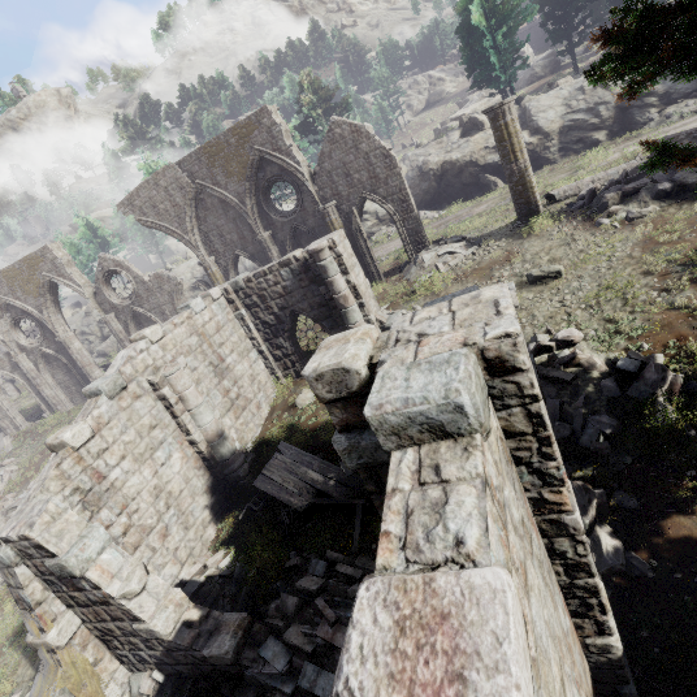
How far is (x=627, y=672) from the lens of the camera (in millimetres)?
5097

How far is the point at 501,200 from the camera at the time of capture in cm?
2361

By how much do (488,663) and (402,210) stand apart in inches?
751

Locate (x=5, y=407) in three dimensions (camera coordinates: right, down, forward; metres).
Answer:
(-23.82, 4.06, 29.14)

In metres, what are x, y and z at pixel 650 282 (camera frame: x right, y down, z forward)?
(8.27, -1.82, 11.31)

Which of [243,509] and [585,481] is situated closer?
[585,481]

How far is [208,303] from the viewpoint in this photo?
1496 cm

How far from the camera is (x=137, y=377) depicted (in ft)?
37.8

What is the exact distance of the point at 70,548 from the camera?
7919 millimetres

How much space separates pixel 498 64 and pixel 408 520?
3597cm

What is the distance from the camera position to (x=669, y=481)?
7.46 meters

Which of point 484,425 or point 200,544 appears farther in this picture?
point 200,544

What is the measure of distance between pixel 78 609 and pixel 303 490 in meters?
5.28

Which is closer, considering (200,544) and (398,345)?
(398,345)

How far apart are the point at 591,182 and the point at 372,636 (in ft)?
66.5

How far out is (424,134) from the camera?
2641 inches

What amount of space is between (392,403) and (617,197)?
15877 mm

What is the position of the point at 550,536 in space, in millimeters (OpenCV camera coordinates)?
(2040, 1888, 4258)

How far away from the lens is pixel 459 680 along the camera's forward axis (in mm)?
1633

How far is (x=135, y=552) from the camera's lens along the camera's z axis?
10.3 metres

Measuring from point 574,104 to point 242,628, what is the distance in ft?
105

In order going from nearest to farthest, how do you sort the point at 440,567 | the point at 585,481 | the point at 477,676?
1. the point at 477,676
2. the point at 440,567
3. the point at 585,481

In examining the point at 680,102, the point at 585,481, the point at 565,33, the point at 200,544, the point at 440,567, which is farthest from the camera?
the point at 565,33
